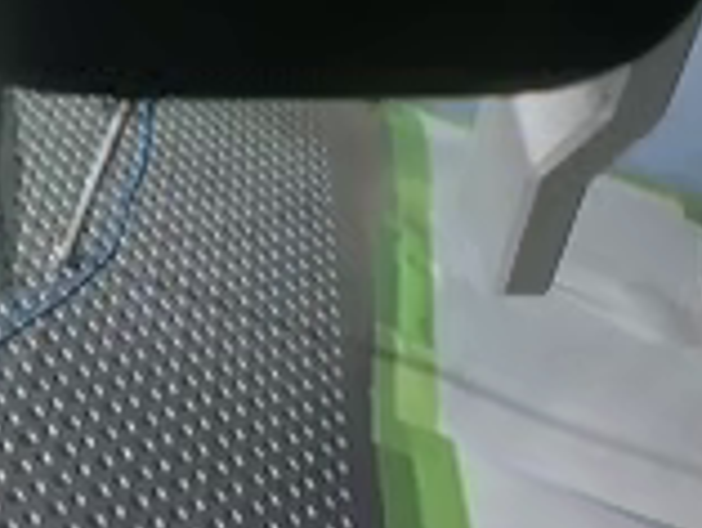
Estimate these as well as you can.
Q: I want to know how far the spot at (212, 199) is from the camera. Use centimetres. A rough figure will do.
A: 90 centimeters
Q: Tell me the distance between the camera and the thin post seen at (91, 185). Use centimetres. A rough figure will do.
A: 74 centimeters
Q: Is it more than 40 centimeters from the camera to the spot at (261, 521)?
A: Yes
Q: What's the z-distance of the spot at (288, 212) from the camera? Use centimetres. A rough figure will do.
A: 93 centimeters
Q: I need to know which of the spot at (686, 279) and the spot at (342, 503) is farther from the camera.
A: The spot at (686, 279)
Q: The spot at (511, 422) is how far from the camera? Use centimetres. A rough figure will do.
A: 85 centimeters
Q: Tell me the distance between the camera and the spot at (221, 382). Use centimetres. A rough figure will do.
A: 75 centimeters
